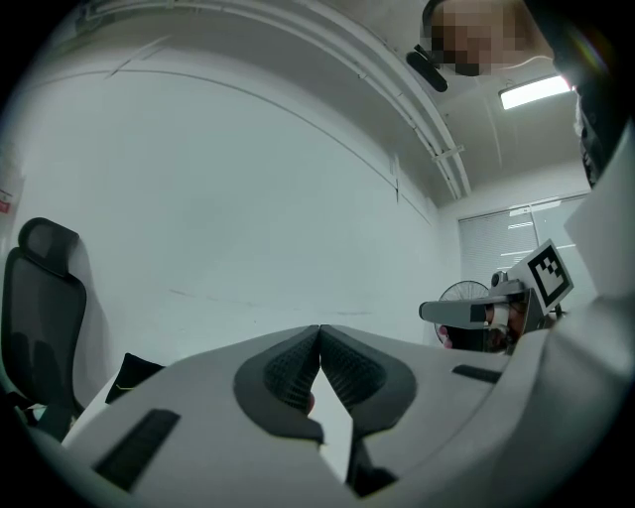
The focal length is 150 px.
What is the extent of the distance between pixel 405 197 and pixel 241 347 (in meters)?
1.689

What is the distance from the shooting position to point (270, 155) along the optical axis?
63.5 cm

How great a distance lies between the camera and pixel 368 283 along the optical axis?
2.932 feet

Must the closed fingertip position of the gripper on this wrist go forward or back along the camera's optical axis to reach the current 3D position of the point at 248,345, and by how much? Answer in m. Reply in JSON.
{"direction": "back", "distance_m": 0.035}

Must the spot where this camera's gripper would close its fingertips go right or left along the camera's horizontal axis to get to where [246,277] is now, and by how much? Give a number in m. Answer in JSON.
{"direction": "left", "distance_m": 0.280}

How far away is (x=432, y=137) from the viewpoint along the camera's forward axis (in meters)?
1.078

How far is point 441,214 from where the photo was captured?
1.907 metres

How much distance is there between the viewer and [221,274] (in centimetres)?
49.2

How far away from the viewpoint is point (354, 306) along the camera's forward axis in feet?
2.670

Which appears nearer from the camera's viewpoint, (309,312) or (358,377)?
(358,377)

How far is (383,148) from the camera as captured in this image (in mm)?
1298

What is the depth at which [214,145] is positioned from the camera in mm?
497

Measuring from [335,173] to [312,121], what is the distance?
0.415 m

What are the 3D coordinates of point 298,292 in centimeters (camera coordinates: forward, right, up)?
(64.6, -8.7, -16.8)

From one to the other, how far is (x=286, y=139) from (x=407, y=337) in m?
1.727

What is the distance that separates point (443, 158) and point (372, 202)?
1238 millimetres

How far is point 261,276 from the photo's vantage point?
0.569 meters

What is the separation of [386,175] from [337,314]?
48.59 inches

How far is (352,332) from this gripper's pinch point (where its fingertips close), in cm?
2.3

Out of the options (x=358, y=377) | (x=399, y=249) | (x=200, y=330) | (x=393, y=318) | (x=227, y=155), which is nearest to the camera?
(x=358, y=377)

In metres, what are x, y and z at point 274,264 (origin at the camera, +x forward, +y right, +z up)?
(0.604, -0.179, -0.043)

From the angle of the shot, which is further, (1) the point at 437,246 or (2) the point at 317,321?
(1) the point at 437,246

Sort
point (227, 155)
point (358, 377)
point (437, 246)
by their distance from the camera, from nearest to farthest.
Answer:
point (358, 377) < point (227, 155) < point (437, 246)

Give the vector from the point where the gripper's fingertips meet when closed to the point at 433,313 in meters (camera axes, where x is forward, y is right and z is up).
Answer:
(0.037, 0.129, -0.017)

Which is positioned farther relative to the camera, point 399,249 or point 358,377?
point 399,249

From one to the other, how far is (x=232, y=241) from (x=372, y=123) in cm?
185.3

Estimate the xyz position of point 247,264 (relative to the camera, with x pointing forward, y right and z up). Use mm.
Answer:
(546, -270, -40)
